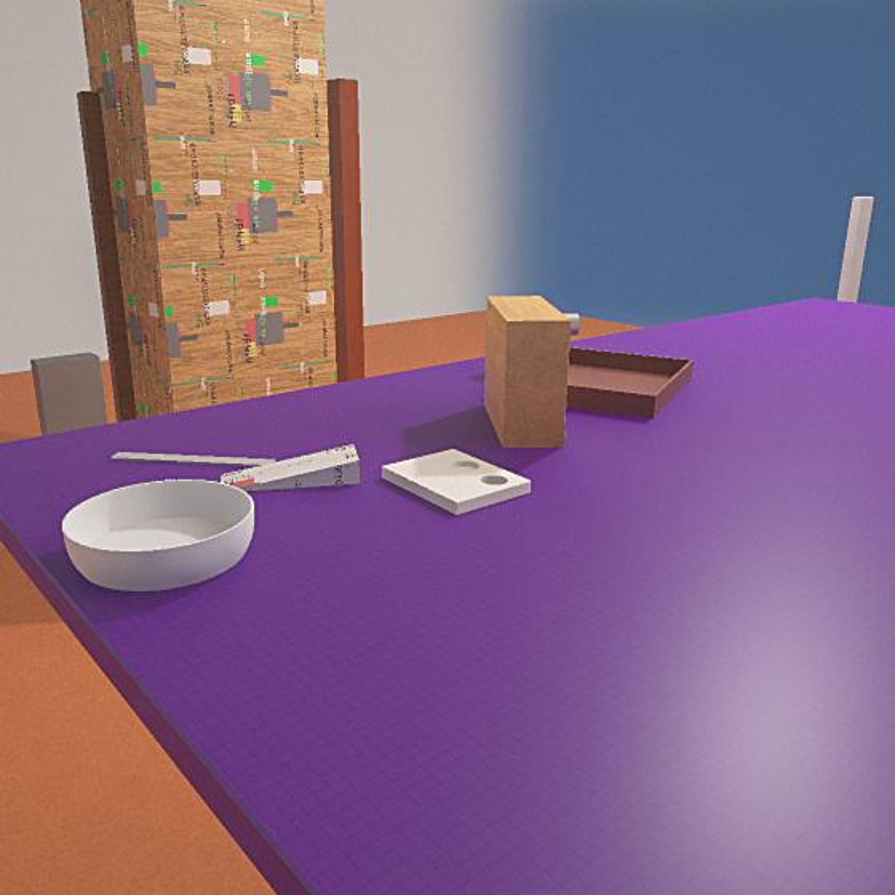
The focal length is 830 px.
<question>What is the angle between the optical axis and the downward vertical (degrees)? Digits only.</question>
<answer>71</answer>
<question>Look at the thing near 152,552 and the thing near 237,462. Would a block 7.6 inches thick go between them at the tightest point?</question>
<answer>No.</answer>
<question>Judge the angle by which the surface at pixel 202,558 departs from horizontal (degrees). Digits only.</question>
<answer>83</answer>
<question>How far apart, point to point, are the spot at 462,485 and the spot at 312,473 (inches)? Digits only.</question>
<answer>5.6</answer>
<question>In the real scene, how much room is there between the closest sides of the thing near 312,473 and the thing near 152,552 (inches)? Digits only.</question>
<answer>2.4</answer>
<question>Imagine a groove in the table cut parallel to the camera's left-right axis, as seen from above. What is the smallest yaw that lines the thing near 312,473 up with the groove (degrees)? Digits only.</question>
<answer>12</answer>
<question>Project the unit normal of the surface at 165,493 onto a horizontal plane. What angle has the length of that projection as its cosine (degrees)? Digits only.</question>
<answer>4</answer>
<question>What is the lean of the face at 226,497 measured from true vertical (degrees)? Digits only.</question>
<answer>5</answer>
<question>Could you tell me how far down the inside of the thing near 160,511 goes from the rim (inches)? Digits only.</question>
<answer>1.2</answer>
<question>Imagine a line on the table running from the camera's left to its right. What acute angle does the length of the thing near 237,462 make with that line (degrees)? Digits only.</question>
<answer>7</answer>
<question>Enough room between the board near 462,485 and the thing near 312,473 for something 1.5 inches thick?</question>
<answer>No.</answer>
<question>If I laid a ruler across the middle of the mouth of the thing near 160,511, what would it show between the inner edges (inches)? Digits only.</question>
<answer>5.3</answer>
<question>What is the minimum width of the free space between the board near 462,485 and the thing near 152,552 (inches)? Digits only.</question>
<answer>6.3</answer>
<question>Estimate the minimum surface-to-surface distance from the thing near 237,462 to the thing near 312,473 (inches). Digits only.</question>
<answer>0.4</answer>
